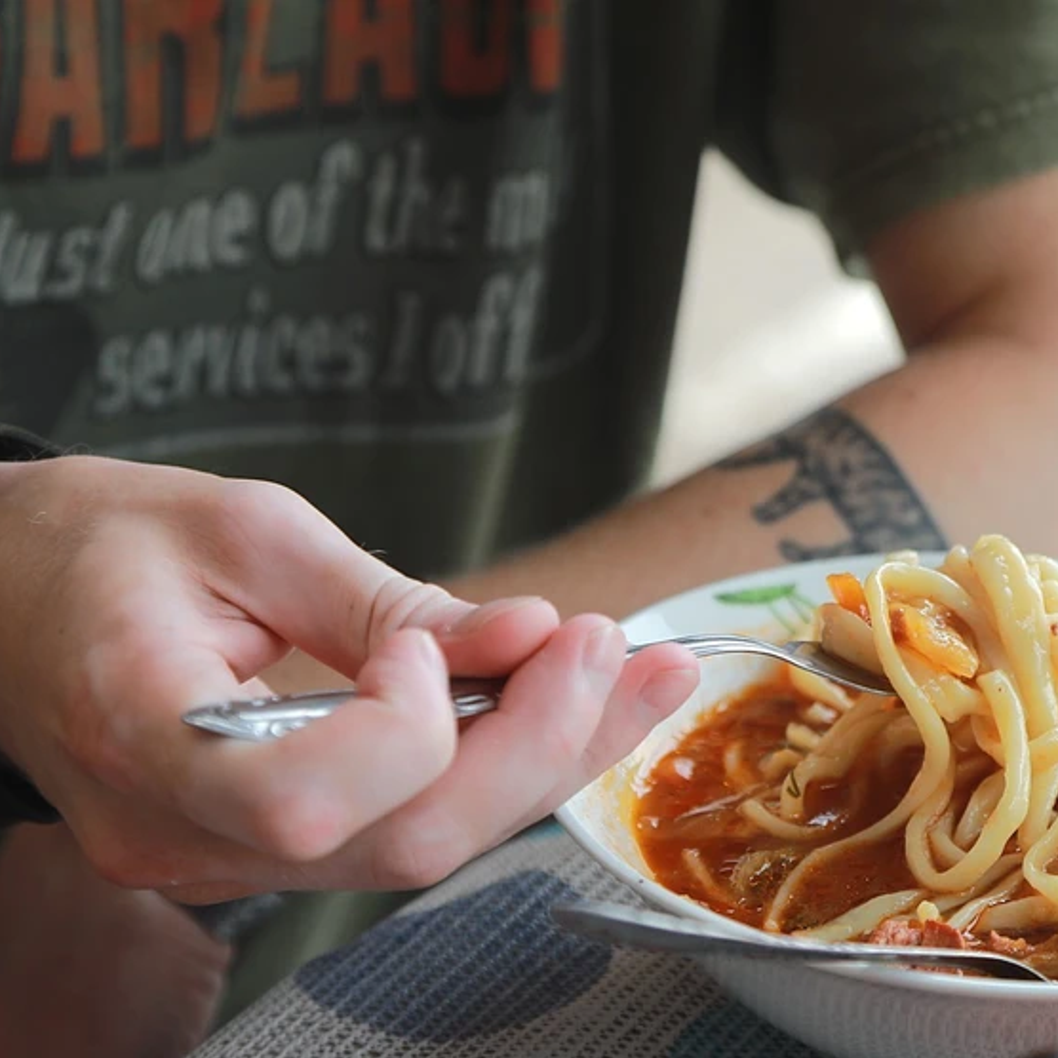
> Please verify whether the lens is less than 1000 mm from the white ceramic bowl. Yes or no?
Yes.
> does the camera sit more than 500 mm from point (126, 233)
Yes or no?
Yes.
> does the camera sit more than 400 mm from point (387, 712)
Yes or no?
Yes.
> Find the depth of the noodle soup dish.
About 657 mm.
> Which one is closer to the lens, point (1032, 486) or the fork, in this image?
The fork.
